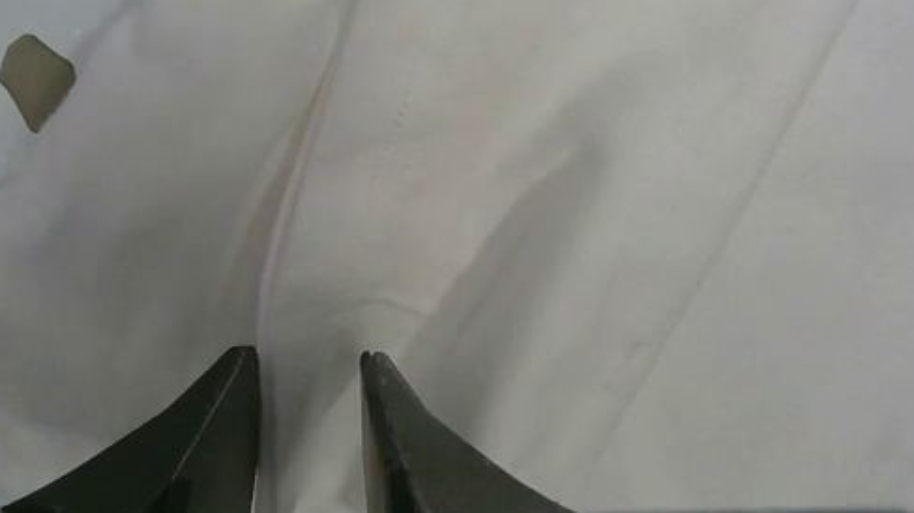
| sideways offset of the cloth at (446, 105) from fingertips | 2.8 centimeters right |
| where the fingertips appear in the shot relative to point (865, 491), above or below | above |
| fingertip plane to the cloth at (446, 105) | 3.7 centimeters |
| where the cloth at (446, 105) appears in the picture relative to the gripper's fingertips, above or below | above |
